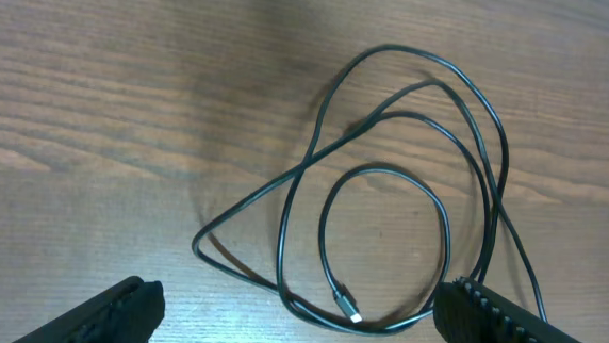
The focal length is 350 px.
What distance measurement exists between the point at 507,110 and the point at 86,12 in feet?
1.23

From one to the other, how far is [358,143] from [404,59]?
0.09m

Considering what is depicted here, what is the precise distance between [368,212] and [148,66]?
0.21 meters

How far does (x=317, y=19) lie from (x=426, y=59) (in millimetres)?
107

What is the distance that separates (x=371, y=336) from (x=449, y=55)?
26.2 cm

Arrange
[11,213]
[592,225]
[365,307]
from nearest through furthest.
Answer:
1. [11,213]
2. [365,307]
3. [592,225]

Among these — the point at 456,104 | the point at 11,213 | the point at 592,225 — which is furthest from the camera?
the point at 592,225

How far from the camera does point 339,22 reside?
0.997ft

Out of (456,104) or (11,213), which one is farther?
(456,104)

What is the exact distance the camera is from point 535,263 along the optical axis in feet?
1.08

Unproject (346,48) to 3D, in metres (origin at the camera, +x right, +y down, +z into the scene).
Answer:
(0.037, -0.107, 0.303)

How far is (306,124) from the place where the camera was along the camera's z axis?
0.29 meters

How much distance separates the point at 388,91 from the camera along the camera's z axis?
0.31 metres

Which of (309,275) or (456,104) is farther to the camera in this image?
(456,104)

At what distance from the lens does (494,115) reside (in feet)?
1.09

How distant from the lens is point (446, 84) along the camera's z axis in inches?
12.72

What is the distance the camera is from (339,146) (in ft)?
0.96

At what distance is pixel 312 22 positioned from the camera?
298mm

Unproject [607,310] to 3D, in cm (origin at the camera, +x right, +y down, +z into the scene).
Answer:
(30.3, 13.9, 34.3)

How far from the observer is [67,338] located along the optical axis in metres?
0.06

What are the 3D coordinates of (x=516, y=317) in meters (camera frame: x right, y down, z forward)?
(0.043, 0.030, 0.069)

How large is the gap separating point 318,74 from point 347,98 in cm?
3.2

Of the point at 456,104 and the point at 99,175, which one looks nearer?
the point at 99,175
